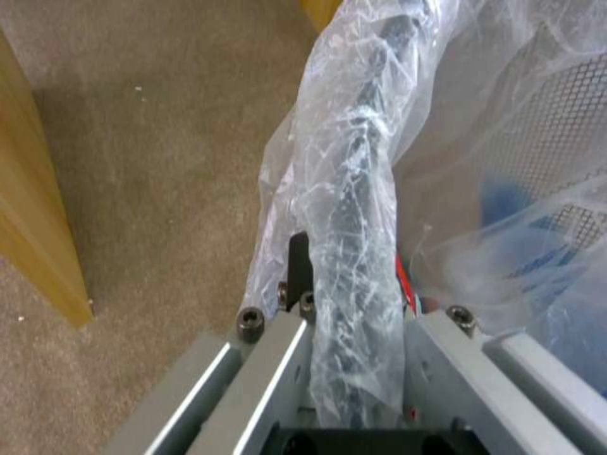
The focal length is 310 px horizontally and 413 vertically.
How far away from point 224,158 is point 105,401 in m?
0.357

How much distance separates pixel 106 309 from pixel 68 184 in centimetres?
19.1

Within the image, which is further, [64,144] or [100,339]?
[64,144]

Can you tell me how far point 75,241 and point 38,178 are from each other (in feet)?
0.330

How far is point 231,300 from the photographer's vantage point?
0.500 metres

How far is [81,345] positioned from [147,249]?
134mm

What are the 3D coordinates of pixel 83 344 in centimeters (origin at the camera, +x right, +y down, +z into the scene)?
(-30.8, 12.1, 43.2)

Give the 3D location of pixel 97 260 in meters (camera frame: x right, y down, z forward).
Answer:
(-0.320, 0.036, 0.481)

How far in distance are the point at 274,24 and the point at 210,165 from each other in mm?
392

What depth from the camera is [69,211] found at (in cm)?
50.3

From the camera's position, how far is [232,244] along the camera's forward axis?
541 millimetres

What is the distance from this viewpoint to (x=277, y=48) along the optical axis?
77.5cm

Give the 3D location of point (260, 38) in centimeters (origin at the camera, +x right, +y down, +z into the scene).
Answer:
(-10.5, -35.8, 77.5)

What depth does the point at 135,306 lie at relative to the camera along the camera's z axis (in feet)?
1.530

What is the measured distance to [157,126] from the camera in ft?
1.984

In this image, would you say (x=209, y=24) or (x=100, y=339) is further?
(x=209, y=24)

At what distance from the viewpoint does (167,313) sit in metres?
0.473

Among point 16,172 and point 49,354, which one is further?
point 49,354

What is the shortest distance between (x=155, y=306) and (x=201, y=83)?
38.4cm

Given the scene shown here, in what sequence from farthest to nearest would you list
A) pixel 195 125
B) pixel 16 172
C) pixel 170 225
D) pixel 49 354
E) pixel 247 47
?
pixel 247 47 > pixel 195 125 > pixel 170 225 > pixel 49 354 > pixel 16 172

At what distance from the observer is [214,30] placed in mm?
752

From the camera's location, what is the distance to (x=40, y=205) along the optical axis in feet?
1.247

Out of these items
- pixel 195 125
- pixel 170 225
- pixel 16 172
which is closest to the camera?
pixel 16 172
